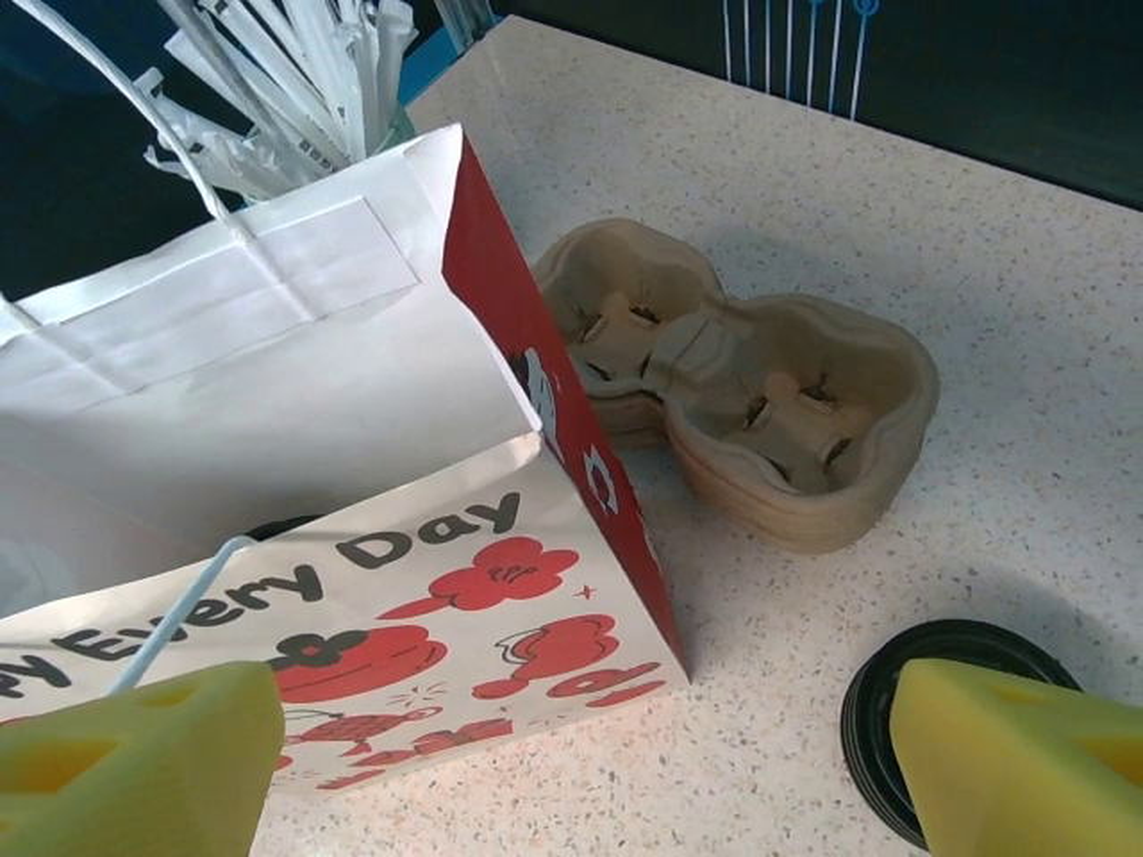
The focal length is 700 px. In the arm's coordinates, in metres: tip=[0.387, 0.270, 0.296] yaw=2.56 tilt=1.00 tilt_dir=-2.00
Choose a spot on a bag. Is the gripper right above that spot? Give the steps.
Bag: pixel (295, 361)
Where the gripper would land: (722, 799)
Offset right in the picture ≈ -0.126 m
Offset up in the picture ≈ 0.135 m
Picture right, in the arm's axes = (cos(yaw), sin(yaw)) = (cos(2.56), sin(2.56)) = (-0.836, 0.549)
Picture up, in the arm's axes = (-sin(yaw), cos(yaw)) = (-0.549, -0.836)
Move = offset right * picture right + offset up * picture up = -0.126 * (-0.836, 0.549) + 0.135 * (-0.549, -0.836) = (0.031, -0.182) m
Goal = tip + move = (0.387, 0.270) + (0.031, -0.182) = (0.418, 0.088) m
Length of the move = sqrt(0.031^2 + (-0.182)^2) = 0.185 m
Lined up (within 0.02 m)? 0.185 >= 0.02, so no
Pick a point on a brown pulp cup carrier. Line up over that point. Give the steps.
Brown pulp cup carrier: pixel (792, 402)
Where the gripper would land: (722, 799)
Offset right in the picture ≈ 0.057 m
Offset up in the picture ≈ 0.177 m
Picture right, in the arm's axes = (cos(yaw), sin(yaw)) = (cos(2.56), sin(2.56)) = (-0.836, 0.549)
Picture up, in the arm's axes = (-sin(yaw), cos(yaw)) = (-0.549, -0.836)
Move = offset right * picture right + offset up * picture up = 0.057 * (-0.836, 0.549) + 0.177 * (-0.549, -0.836) = (-0.145, -0.117) m
Goal = tip + move = (0.387, 0.270) + (-0.145, -0.117) = (0.242, 0.153) m
Length of the move = sqrt((-0.145)^2 + (-0.117)^2) = 0.186 m
Already lined up (within 0.02 m)? 0.186 >= 0.02, so no
